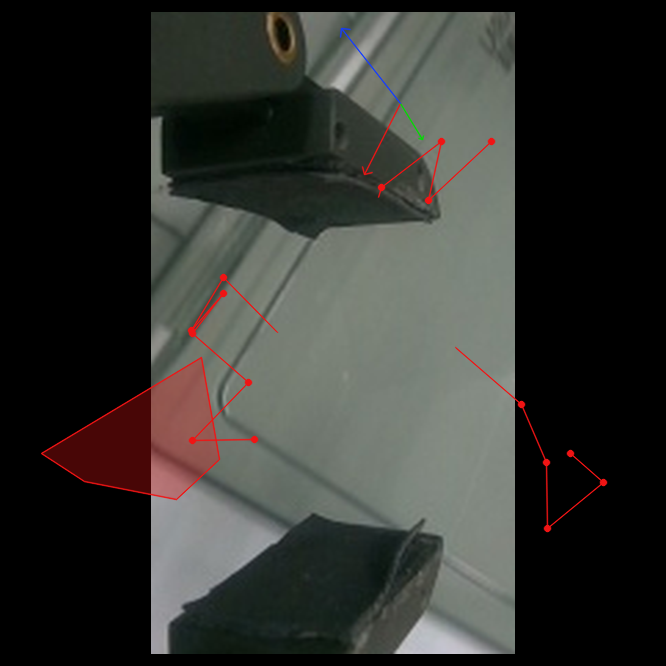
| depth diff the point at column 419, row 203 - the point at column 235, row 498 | -4.2 cm |
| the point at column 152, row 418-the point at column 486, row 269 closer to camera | The point at column 152, row 418 |
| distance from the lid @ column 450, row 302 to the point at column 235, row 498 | 8.2 cm |
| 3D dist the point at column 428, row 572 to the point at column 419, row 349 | 8.2 cm |
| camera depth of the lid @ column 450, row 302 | 17.3 cm |
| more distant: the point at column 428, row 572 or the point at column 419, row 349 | The point at column 419, row 349 |
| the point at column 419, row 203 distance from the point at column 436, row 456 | 8.4 cm |
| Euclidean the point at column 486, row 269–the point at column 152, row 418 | 10.6 cm |
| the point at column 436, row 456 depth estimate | 15.7 cm |
